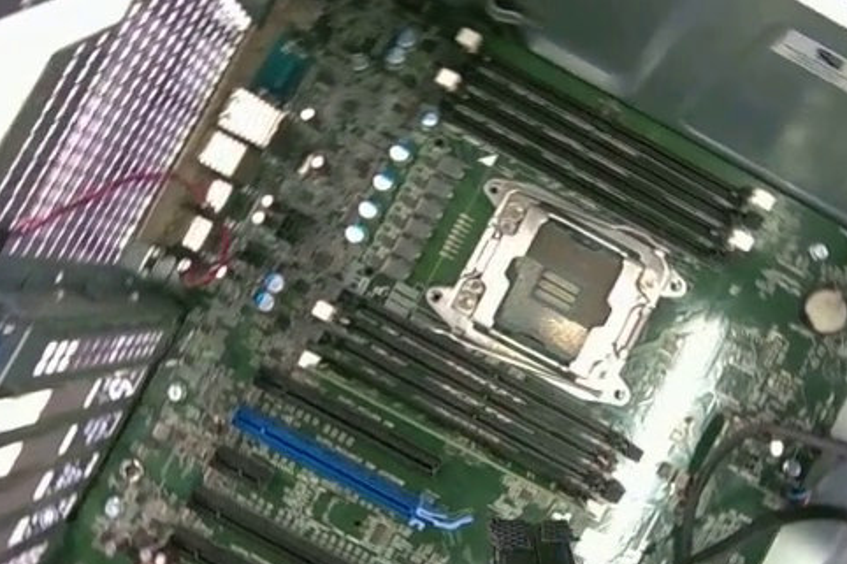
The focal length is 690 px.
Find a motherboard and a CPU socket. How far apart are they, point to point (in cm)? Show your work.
Motherboard: at (501, 297), depth ≈ 30.9 cm
CPU socket: at (556, 296), depth ≈ 31.5 cm
Offset across the image ≈ 2.5 cm
Depth offset = 31.5 − 30.9 = 0.6 cm
Distance = √(offset across the image² + depth offset²) = √(2.5² + 0.6²) = 2.6 cm
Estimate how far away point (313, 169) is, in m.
0.312
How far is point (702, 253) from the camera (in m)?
0.317
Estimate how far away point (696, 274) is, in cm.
31.9
